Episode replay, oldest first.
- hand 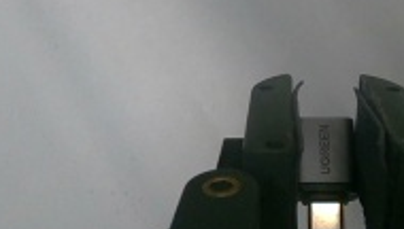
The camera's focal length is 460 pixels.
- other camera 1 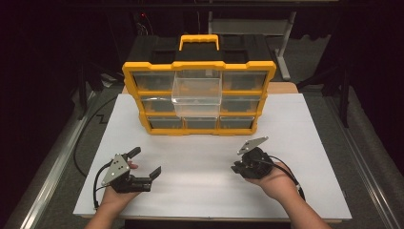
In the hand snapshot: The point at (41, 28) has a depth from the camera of 6.7 in.
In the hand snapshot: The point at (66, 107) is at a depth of 6.3 in.
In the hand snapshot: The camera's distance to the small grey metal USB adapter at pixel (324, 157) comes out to 3.5 in.
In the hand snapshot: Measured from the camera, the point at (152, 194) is 5.8 in away.
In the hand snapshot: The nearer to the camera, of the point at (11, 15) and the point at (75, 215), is the point at (75, 215).
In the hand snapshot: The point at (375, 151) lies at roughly 3.1 in from the camera.
